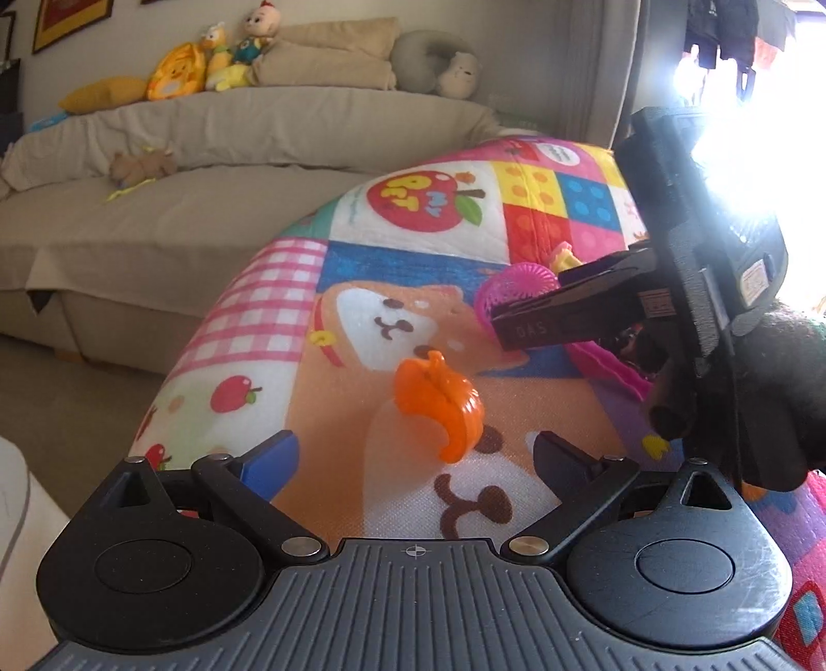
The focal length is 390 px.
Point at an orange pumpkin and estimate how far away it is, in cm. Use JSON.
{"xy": [439, 408], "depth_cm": 18.4}
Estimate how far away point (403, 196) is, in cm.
43.6
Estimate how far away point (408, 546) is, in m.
0.060
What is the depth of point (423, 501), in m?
0.164
